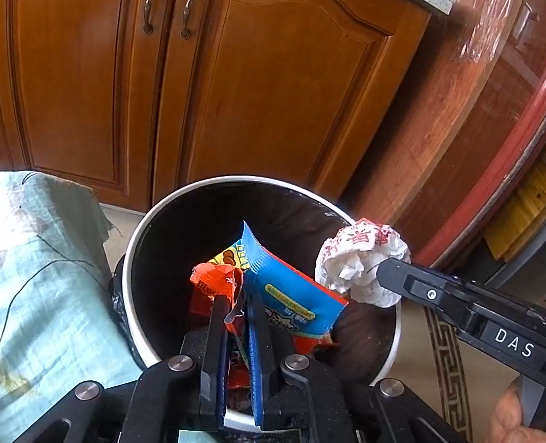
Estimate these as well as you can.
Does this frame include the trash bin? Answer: Yes.
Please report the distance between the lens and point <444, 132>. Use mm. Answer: 505
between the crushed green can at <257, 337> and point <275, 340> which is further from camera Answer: Not in the image.
